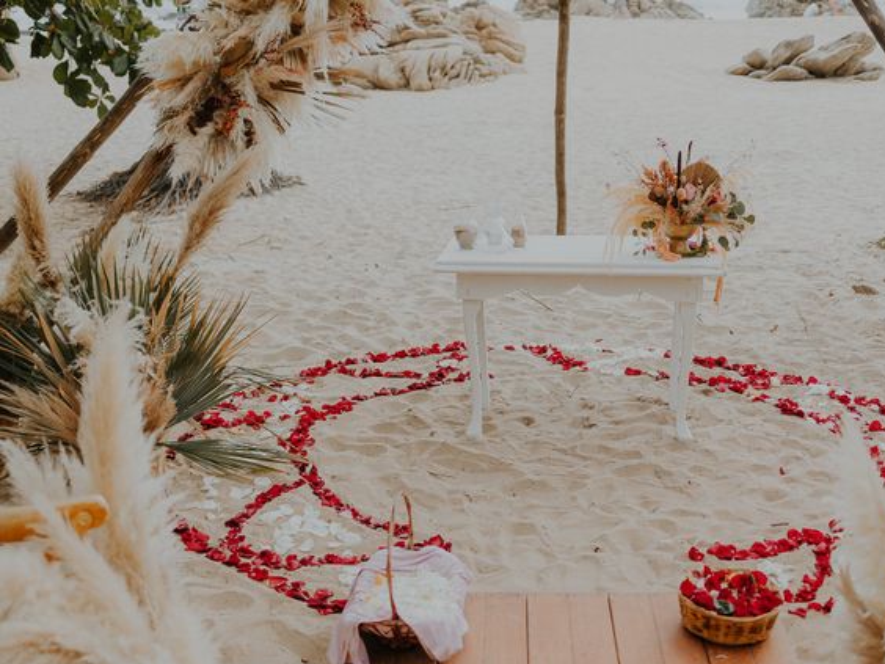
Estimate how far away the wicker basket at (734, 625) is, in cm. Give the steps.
Edges: (678, 610), (776, 622)
True size ≈ 31.4 cm
Size in pixels = √((776 - 678)² + (622 - 610)²) = 99 px
Focal length ≈ 1010 px
Distance = focal length · true size / size in pixels = 1010 · 31.4 / 99 = 320.3 cm
